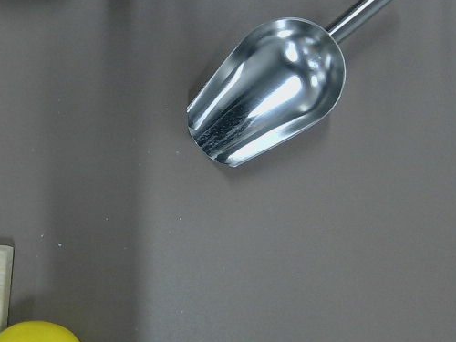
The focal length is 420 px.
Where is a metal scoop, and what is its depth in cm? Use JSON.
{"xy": [277, 85], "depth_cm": 37.4}
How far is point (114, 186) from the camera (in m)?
0.402
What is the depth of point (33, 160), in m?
0.406
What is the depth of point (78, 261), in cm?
40.0
